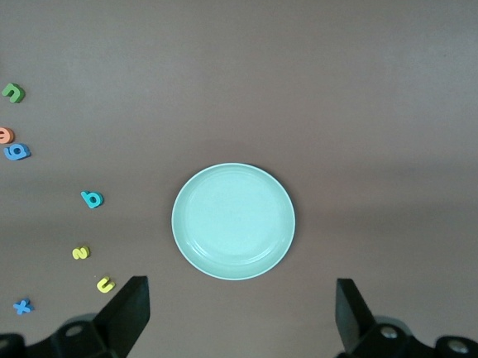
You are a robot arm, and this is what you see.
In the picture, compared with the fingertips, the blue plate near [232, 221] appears higher.
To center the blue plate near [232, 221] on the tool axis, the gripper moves 4 centimeters to the left and 7 centimeters down.
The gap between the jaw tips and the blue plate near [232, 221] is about 38 centimeters.
